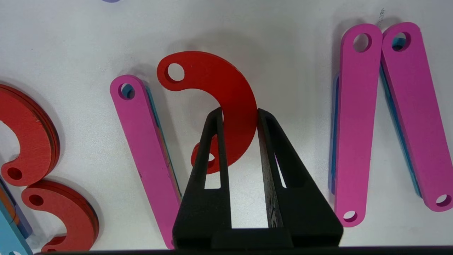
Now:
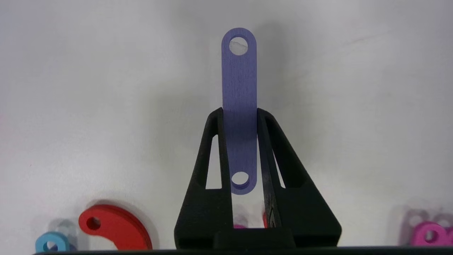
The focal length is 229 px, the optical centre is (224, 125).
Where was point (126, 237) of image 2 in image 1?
[14, 113]
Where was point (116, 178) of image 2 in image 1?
out of view
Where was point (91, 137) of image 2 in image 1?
out of view
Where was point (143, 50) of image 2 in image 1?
out of view
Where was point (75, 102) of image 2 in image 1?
out of view
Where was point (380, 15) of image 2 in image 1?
out of view
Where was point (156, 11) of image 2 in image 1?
out of view
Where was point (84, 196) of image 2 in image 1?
out of view
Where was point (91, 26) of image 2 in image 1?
out of view
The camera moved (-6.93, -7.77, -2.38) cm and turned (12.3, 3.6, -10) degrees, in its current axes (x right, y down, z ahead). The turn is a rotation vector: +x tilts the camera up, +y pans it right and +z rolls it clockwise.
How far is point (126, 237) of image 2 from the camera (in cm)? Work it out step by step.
Match in image 1: (14, 113)
Lens distortion: small
Corrected for the turn = (14, 113) rotated by (-12.3, -3.6, 10) degrees = (-11, 123)
Parallax in x = -11 − 126 = -137 px
Pixels from centre = -11 − 224 = -235 px
Depth = (focal length × move right − pixels from centre × move ahead) ÷ parallax = (229 × (-6.93) − (-235) × (-2.38)) ÷ (-137) = (-1586.97 − 559.3) ÷ (-137) = -2146.27 ÷ (-137) = 15.7 cm
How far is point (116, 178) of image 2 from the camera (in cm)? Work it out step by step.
Match in image 1: out of view, so can't triangulate
Estimated depth ≈ 15.8 cm
